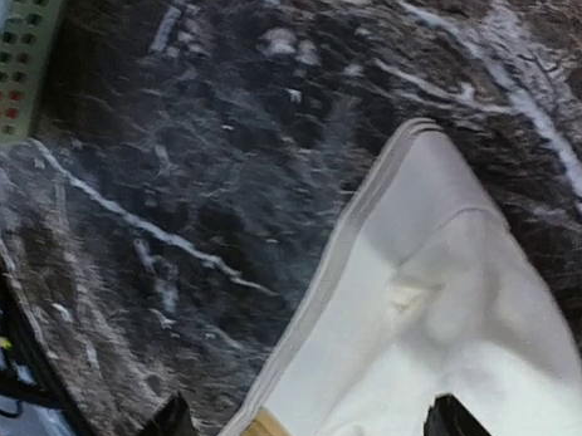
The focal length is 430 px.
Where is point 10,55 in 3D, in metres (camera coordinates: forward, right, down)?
(0.243, -0.197, -0.113)

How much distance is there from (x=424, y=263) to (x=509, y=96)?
2.27 inches

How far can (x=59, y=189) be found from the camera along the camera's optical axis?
278 mm

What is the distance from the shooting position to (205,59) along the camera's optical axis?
17.8 centimetres

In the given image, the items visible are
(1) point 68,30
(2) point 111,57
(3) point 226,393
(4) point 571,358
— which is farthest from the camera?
(1) point 68,30

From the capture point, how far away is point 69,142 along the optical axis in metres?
0.261

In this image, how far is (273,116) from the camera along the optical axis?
0.526 feet

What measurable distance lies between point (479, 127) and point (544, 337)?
0.065 meters

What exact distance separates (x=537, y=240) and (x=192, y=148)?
0.144 meters

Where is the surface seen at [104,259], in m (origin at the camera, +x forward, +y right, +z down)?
(0.248, -0.115, 0.025)

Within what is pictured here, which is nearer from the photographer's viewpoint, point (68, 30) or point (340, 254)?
point (340, 254)

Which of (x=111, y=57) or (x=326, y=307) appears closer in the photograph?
(x=326, y=307)

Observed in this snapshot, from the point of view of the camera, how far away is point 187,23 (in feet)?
0.597

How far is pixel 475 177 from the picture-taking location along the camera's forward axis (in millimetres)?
120

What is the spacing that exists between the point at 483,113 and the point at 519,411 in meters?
0.092

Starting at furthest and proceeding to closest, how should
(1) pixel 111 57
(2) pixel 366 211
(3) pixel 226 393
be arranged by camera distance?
1. (1) pixel 111 57
2. (3) pixel 226 393
3. (2) pixel 366 211

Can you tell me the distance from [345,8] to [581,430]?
0.160 meters

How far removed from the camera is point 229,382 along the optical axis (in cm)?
19.5

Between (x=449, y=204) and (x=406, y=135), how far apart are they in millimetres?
26

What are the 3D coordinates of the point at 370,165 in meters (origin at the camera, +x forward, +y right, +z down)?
(0.140, 0.026, -0.017)

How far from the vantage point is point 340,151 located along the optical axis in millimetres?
146

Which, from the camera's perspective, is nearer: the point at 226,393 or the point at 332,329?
the point at 332,329

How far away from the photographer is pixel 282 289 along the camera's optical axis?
16.8 centimetres
